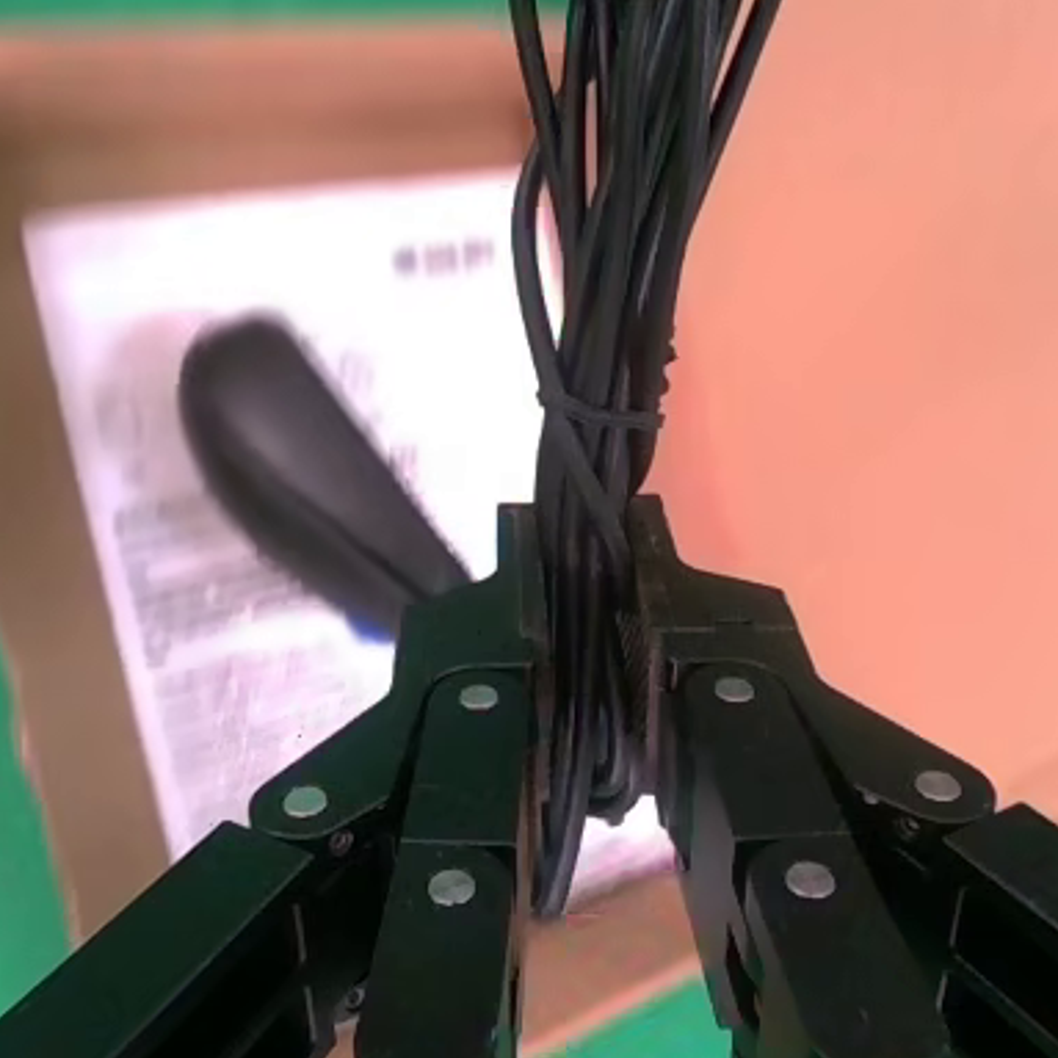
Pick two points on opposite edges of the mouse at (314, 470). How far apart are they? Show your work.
Actual size ≈ 4.2 cm
Opposite edges: (238, 527), (369, 431)
Size in pixels = √((369 − 238)² + (527 − 431)²) = 162 px
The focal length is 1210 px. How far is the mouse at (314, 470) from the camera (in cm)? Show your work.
Distance = focal length × actual size / size in pixels = 1210 × 4.2 / 162 = 31.4 cm
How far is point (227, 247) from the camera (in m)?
0.32
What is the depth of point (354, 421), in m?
0.32
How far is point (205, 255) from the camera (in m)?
0.31
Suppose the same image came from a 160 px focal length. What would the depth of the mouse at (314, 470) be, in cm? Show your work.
Distance = focal length × actual size / size in pixels = 160 × 4.2 / 162 = 4.1 cm
